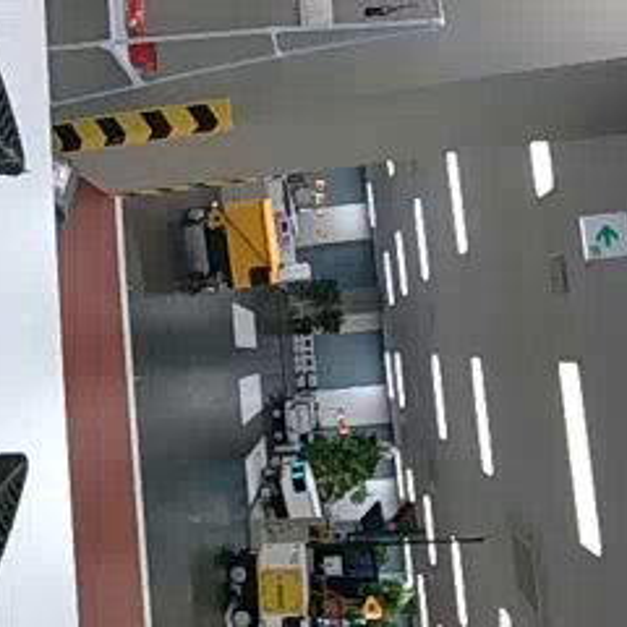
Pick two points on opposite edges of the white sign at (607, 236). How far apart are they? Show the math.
Actual size ≈ 21.1 cm
Edges: (605, 216), (609, 257)
Size in the image = √((609 − 605)² + (257 − 216)²) = 41 px
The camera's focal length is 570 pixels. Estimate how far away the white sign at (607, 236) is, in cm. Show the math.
Depth = focal length × actual size ÷ size in the image = 570 × 21.1 ÷ 41 = 293.3 cm
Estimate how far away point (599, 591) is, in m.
3.670
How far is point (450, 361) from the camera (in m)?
7.602
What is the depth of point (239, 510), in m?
6.072
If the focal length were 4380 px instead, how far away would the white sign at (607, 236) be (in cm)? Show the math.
Depth = focal length × actual size ÷ size in the image = 4380 × 21.1 ÷ 41 = 2254.1 cm
